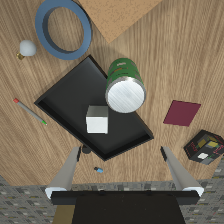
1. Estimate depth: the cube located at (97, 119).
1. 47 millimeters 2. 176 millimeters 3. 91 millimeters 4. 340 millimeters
4. 340 millimeters
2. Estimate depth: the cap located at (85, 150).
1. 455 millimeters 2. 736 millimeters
1. 455 millimeters
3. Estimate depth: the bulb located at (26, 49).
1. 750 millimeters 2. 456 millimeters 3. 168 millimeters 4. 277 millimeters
4. 277 millimeters
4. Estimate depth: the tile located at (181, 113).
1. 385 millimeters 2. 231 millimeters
1. 385 millimeters
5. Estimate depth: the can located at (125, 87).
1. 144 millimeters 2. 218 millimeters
2. 218 millimeters
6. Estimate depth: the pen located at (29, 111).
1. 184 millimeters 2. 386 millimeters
2. 386 millimeters
